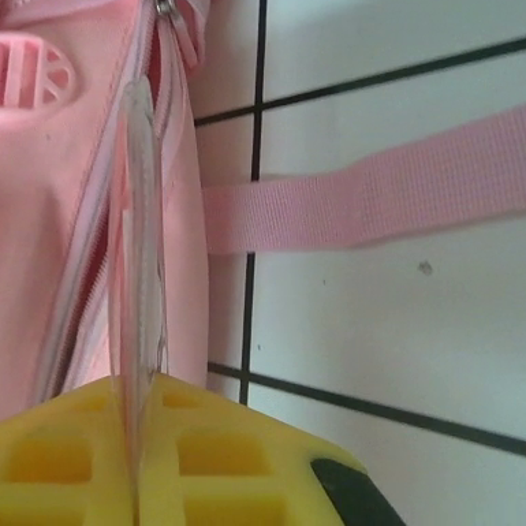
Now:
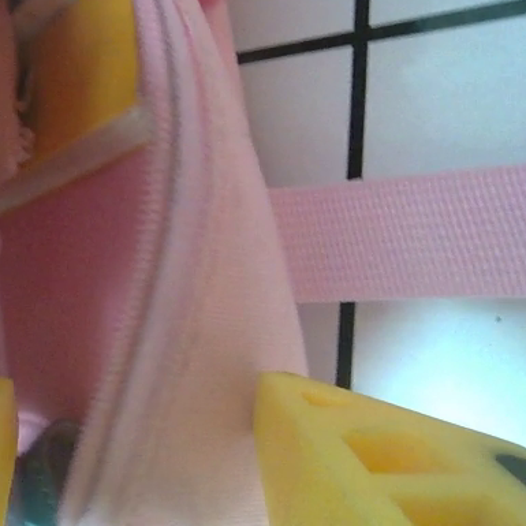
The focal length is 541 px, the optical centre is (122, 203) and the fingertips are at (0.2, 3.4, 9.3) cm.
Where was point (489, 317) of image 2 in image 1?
[319, 279]
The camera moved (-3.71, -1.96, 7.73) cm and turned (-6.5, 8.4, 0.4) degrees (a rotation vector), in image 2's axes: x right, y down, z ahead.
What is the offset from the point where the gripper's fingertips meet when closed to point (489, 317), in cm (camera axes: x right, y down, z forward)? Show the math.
In image 1: (319, 279)
Lens distortion: small
With the camera's turn undone = (319, 279) rotated by (6.5, -8.4, -0.4) degrees = (232, 214)
Disparity in x = 232 - 489 = -257 px
Pixels from centre = 232 - 122 = 110 px
Depth = (focal length · move right - pixels from centre · move ahead) / disparity = (541 · (-3.71) - 110 · 7.73) / (-257) = (-2007.11 - 850.3) / (-257) = -2857.41 / (-257) = 11.1 cm
Right of the camera = (x - centre x) · depth / focal length = (489 - 122) · 11.1 / 541 = 7.5 cm
Down from the camera = (y - centre y) · depth / focal length = (317 - 203) · 11.1 / 541 = 2.3 cm
From the fingertips = (right, down, depth) - fingertips = (7.5, 2.3, 11.1) - (0.2, 3.4, 9.3) = (7.3, -1.1, 1.8) cm
Is that point where the fingertips would close? no
